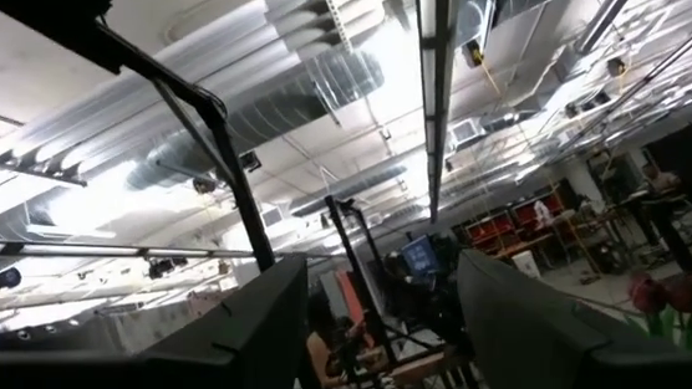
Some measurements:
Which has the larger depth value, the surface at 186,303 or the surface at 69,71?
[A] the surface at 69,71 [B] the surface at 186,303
B
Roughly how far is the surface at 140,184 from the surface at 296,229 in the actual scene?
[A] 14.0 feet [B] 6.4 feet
B
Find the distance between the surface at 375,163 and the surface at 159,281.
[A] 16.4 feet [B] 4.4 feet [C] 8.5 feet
C
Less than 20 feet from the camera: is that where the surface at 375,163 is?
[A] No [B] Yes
B
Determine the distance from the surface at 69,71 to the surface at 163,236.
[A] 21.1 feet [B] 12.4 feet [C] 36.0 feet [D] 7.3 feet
D
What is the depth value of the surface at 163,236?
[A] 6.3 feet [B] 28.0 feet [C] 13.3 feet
C
